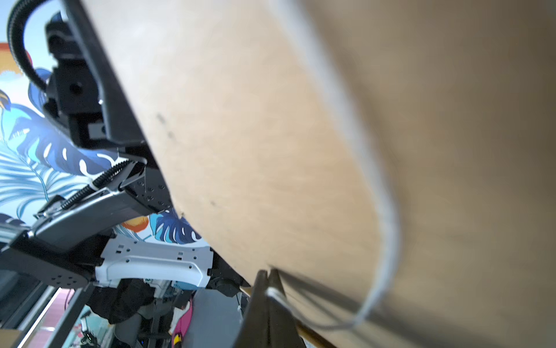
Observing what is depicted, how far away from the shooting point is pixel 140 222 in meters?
0.639

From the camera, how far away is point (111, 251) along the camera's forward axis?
343mm

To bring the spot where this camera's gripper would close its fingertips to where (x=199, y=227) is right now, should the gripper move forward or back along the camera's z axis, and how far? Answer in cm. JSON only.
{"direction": "forward", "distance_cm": 3.5}

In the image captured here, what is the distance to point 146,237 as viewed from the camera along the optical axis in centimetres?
65.8

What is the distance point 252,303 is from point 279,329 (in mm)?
14

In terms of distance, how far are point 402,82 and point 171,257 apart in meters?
0.442

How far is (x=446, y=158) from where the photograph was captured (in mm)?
34

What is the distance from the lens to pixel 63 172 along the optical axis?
1.774 ft

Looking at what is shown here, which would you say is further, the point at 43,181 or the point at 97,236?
the point at 43,181

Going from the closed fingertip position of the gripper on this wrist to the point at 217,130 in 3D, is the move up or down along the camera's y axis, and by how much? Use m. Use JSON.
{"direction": "up", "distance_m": 0.060}

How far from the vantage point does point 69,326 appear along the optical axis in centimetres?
66.2

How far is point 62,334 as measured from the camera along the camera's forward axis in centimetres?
65.0

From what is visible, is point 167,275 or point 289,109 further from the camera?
point 167,275

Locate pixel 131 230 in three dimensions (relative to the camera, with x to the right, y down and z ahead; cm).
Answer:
(-45.1, 18.5, 63.7)

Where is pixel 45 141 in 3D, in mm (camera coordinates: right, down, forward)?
(-587, -70, 508)

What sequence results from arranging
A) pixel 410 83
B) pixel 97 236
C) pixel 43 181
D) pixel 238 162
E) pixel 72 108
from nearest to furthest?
pixel 410 83
pixel 238 162
pixel 72 108
pixel 97 236
pixel 43 181

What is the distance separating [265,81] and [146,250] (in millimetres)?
435

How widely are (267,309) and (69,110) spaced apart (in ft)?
0.507

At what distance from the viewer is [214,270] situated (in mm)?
397

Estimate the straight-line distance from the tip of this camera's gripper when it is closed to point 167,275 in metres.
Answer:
0.370

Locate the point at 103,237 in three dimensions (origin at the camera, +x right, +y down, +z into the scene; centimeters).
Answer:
(-29.7, 11.3, 34.9)

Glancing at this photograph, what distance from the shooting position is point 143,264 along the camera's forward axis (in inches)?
13.95

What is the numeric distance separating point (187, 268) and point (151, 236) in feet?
1.233

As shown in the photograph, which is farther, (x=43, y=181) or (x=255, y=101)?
(x=43, y=181)

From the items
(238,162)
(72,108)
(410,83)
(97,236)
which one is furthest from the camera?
(97,236)

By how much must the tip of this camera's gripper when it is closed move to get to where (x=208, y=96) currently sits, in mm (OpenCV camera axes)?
(-14, -66, -52)

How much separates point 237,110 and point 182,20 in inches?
0.72
